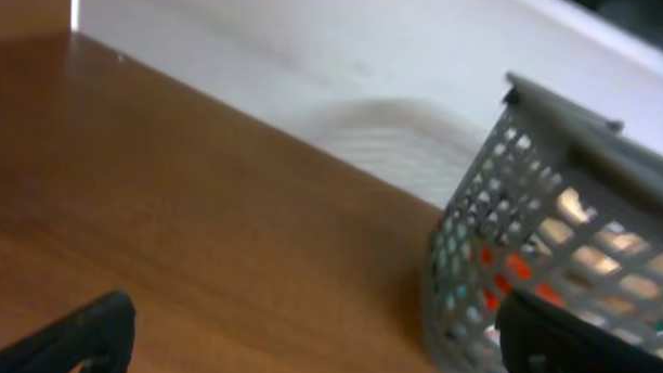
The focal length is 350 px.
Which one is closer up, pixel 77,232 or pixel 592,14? pixel 77,232
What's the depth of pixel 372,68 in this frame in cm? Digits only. 59.2
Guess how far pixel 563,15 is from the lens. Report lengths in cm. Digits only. 51.3
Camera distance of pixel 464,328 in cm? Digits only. 35.0
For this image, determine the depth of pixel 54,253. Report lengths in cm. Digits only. 31.0
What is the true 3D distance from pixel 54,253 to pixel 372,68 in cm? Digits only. 49.6
